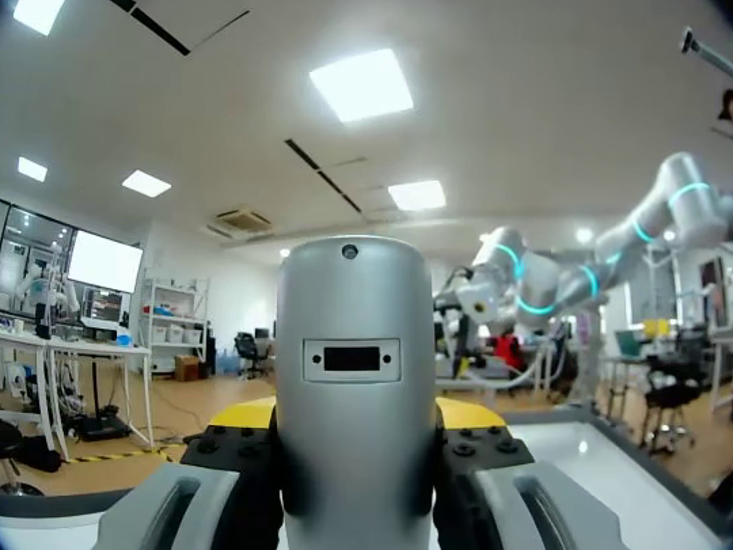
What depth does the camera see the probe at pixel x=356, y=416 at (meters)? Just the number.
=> 0.070
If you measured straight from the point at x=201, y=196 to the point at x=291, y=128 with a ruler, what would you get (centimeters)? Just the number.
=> 190.3
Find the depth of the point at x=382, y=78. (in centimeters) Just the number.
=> 162.3
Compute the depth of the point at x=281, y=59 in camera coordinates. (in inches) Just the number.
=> 58.6
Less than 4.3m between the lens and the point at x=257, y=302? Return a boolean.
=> False
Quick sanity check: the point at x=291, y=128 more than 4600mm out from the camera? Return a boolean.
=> False
